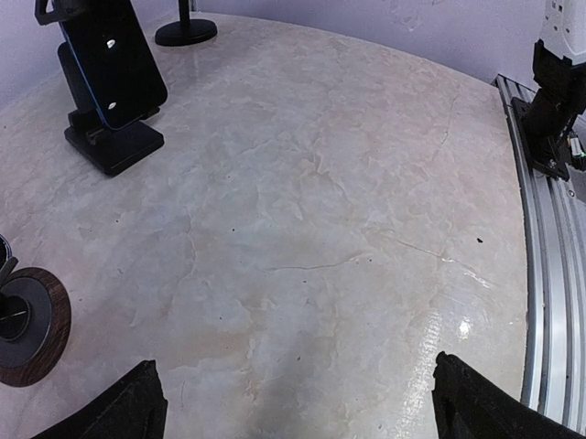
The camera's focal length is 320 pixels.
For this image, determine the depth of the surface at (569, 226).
10.5 inches
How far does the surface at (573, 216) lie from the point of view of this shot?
10.8 inches
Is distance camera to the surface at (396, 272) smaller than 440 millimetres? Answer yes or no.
yes
